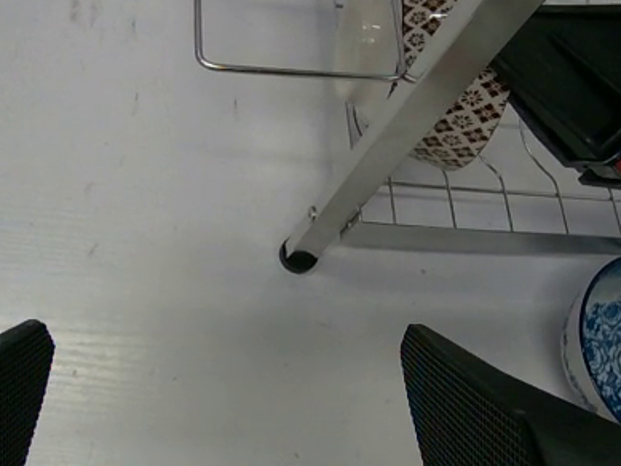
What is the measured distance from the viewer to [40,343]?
0.14m

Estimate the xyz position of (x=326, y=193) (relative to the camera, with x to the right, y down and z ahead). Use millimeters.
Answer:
(7, -19, 303)

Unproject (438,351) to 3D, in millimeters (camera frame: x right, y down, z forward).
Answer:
(25, 23, 125)

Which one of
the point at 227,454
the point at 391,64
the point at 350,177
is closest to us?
the point at 350,177

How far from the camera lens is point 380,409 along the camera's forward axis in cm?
36.6

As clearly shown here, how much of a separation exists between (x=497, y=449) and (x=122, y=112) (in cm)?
34.4

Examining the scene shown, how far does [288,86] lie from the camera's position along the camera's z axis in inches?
16.83

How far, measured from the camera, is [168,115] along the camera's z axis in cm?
39.4

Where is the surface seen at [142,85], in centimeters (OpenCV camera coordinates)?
(-10.8, -9.5, 39.7)

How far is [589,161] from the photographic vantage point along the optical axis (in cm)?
26.8

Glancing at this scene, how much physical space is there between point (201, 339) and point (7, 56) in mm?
215

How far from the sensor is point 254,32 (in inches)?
17.14

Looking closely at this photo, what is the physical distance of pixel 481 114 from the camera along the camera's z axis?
0.29 meters

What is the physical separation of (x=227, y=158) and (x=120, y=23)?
11.8 centimetres

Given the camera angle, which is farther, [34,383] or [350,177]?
[350,177]

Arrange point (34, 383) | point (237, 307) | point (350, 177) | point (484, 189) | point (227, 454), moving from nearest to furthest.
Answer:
point (34, 383) → point (350, 177) → point (227, 454) → point (237, 307) → point (484, 189)

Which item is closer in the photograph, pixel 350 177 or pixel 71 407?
pixel 350 177

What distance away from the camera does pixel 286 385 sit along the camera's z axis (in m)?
0.35

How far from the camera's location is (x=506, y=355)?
403mm

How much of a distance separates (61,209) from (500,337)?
0.28 m

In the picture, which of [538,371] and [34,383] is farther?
[538,371]

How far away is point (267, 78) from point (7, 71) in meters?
0.17

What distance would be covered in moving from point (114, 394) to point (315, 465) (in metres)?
0.12
